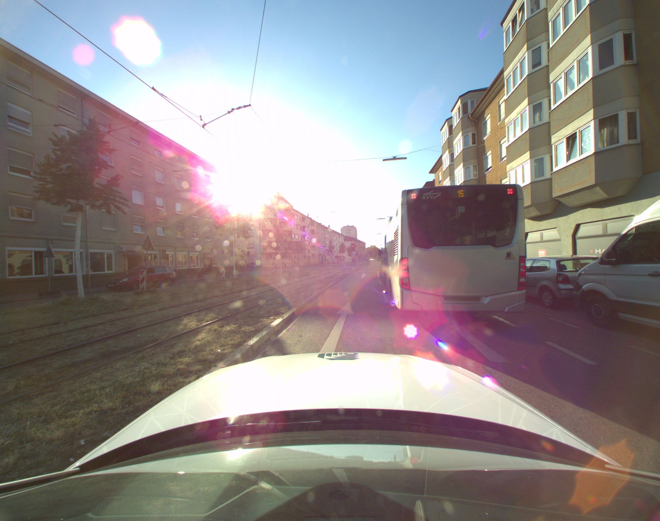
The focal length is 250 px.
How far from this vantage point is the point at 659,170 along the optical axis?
8.10 m

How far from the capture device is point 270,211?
62411 millimetres

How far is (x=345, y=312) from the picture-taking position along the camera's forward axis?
7.24 meters

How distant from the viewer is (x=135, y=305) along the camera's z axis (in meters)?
9.25

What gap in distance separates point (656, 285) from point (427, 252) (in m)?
3.56

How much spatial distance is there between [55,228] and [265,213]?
1711 inches

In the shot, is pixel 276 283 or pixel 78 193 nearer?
pixel 78 193

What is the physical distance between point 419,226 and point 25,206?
23.8 meters

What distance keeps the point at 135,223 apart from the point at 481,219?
27.9 meters

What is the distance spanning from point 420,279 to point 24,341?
27.0 feet

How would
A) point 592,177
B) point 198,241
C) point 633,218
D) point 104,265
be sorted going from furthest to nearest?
point 198,241
point 104,265
point 592,177
point 633,218

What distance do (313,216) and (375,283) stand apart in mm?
9878

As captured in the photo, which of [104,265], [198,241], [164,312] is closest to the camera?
[164,312]

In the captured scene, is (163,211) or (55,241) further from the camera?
(163,211)

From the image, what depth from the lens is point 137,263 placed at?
75.8ft

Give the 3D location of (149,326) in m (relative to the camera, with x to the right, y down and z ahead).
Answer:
(-4.50, 1.61, 5.99)

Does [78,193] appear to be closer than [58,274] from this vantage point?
Yes

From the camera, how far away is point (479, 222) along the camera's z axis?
16.7 feet

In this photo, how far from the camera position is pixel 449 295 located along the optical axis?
5121mm

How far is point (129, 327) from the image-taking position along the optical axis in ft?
19.7

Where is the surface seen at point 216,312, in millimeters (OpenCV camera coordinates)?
(-3589, 1602, 7467)

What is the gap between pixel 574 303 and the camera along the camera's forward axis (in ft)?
19.2

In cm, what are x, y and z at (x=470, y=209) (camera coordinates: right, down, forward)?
(278, -100, 506)
